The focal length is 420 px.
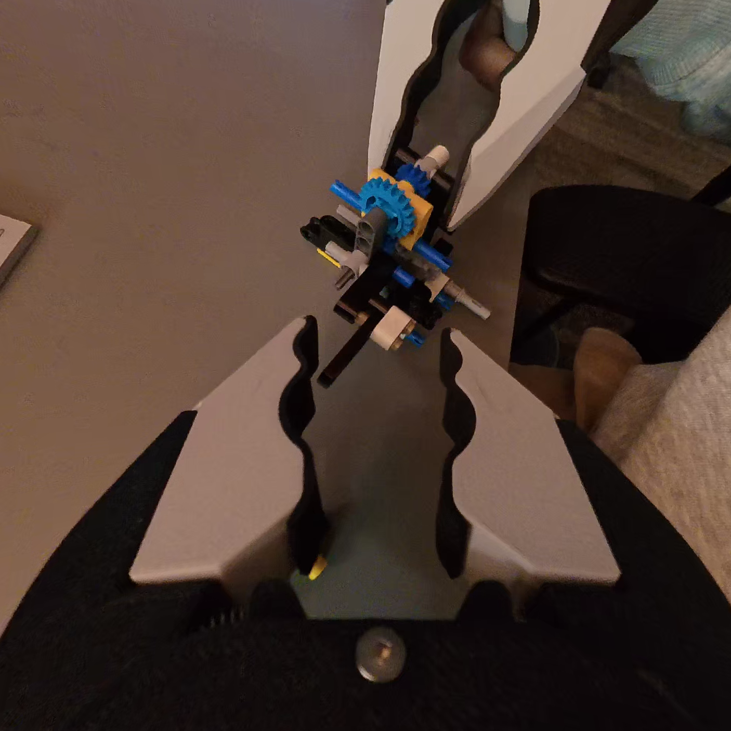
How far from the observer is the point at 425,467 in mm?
170

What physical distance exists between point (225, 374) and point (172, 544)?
104 mm

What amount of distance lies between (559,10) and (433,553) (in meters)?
0.19

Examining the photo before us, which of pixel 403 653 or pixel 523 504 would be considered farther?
pixel 523 504

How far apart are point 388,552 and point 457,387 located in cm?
8.5

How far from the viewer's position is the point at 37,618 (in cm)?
5.9

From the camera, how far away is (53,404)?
15.1cm

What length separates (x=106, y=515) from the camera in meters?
0.07

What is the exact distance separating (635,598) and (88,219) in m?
0.21

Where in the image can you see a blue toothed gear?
(386, 207)

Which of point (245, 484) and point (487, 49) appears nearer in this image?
point (245, 484)

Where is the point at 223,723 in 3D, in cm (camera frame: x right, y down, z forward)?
(-1.5, 3.8, 4.5)

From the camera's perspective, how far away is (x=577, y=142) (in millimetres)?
1398

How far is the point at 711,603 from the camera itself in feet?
0.18

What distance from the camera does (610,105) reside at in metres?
1.52

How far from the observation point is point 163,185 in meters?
0.19

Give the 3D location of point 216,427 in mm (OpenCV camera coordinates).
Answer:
(-31, 13, 91)
